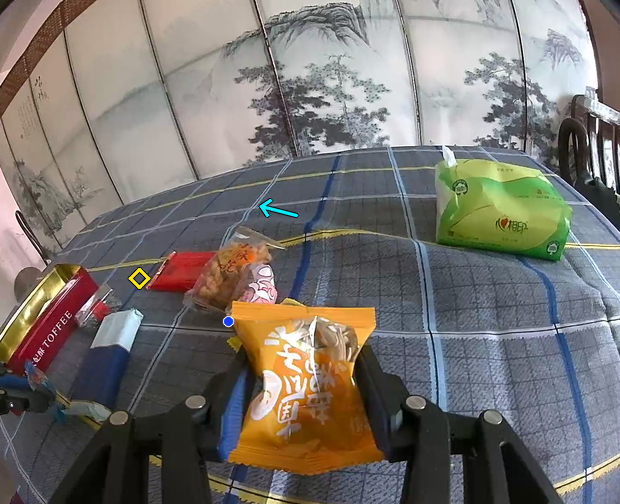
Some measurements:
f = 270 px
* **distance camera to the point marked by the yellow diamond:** 0.296 m
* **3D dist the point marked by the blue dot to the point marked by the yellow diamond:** 0.182 m
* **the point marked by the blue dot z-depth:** 0.204 m
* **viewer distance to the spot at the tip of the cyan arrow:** 0.380 m
